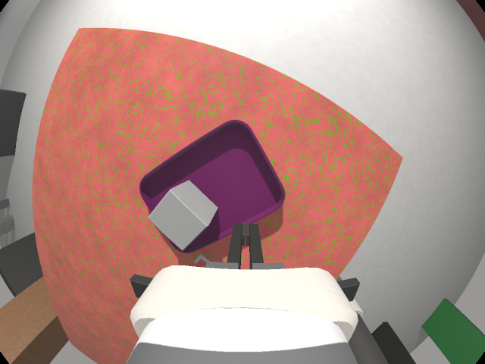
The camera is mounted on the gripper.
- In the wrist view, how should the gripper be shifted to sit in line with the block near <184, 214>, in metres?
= 0.062 to the left, 0.006 up
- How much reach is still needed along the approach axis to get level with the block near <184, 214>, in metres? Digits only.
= 0.017
